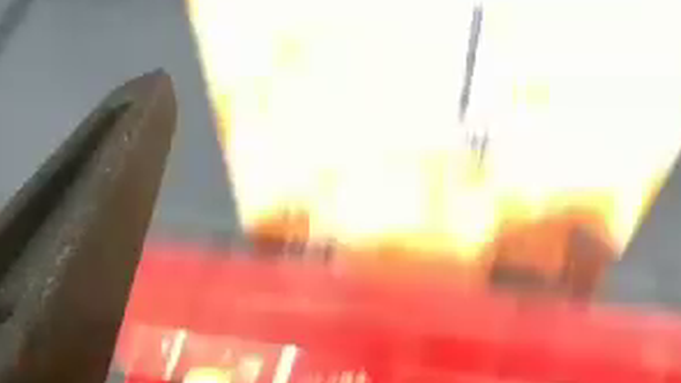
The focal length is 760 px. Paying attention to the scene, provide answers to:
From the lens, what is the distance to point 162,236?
0.886ft

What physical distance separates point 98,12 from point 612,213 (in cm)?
23.7

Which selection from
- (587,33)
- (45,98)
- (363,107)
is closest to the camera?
(587,33)

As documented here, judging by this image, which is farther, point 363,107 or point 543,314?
point 543,314

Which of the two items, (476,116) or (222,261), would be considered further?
(222,261)

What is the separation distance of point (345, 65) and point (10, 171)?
0.176m

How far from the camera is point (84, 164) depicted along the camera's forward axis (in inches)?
3.99

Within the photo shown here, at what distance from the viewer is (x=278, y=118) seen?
0.180 m

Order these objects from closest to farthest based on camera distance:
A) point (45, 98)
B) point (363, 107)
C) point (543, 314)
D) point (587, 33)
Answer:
point (587, 33) → point (363, 107) → point (543, 314) → point (45, 98)

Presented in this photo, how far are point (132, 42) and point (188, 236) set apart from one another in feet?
0.326

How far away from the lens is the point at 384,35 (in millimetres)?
153

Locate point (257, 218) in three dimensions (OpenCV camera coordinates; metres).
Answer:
(-0.023, 0.007, 0.223)

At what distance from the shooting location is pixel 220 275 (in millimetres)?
259

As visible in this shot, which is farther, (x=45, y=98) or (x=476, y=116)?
(x=45, y=98)

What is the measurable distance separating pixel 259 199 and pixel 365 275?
52 millimetres

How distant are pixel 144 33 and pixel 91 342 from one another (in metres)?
0.251

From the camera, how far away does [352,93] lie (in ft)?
0.552

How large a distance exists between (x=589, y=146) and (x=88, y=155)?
4.54 inches

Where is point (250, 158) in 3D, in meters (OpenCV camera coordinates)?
(-0.023, -0.009, 0.198)

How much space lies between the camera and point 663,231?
0.262m

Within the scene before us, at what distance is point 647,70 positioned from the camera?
0.151m

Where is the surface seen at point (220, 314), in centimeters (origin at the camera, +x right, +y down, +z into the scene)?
(-3.9, 4.1, 26.5)

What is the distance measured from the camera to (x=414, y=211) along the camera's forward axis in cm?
20.7
